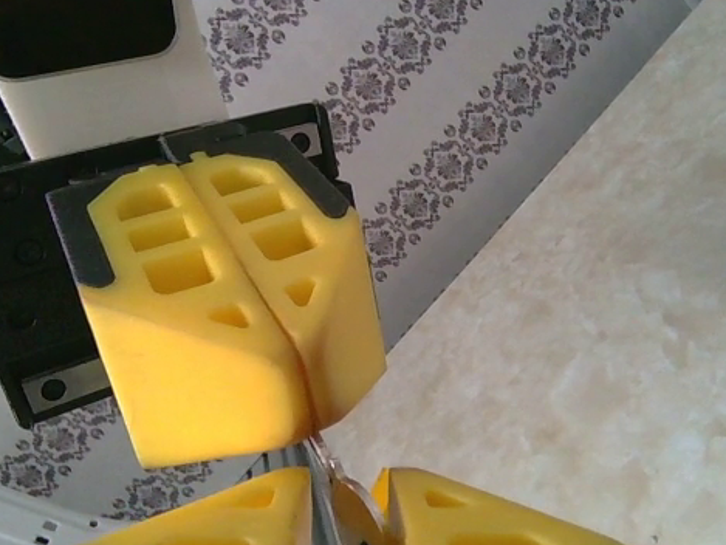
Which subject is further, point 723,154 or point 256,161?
point 723,154

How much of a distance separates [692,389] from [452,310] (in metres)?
0.295

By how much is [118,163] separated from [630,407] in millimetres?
352

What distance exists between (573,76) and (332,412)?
0.726 metres

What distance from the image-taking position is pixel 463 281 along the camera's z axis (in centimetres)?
65.8

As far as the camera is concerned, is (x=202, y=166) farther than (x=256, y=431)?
Yes

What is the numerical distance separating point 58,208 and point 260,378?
0.057m

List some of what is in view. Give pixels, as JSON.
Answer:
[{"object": "key", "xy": [355, 525]}]

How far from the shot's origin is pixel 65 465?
700 millimetres

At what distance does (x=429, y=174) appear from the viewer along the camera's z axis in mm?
714

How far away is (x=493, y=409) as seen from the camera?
48.4 cm

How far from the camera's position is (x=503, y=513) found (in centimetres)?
7.5

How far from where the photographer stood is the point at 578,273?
1.701ft

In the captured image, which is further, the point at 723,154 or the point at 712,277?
the point at 723,154

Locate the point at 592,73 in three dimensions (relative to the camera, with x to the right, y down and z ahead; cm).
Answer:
(27.2, -23.7, 72.8)

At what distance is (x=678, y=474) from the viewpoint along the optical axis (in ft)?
1.093

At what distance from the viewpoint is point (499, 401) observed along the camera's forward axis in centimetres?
48.5

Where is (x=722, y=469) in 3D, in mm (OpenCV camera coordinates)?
(185, 102, 317)
